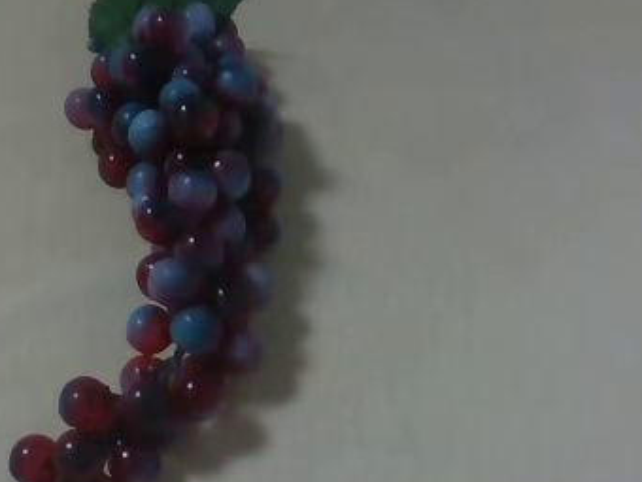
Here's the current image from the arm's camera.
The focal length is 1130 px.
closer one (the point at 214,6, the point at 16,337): the point at 16,337
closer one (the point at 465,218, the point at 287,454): the point at 287,454
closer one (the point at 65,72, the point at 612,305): the point at 612,305
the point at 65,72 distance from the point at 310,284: 0.188 m
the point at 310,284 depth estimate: 0.473 m
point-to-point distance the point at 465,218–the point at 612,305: 0.073 m
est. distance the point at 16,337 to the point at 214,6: 0.190 m
